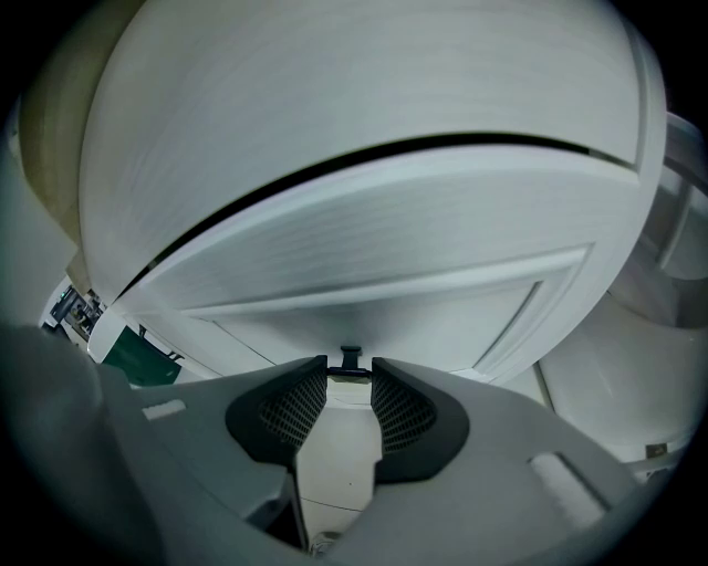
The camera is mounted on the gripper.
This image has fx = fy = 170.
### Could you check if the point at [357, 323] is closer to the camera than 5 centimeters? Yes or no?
no

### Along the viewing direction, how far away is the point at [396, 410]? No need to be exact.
8 centimeters

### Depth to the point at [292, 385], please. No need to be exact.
7 centimeters

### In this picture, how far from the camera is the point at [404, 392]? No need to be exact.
7 centimeters

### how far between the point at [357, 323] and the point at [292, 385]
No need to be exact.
5 centimeters

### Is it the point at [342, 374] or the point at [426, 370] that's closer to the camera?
the point at [426, 370]

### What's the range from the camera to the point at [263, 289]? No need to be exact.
8 centimeters

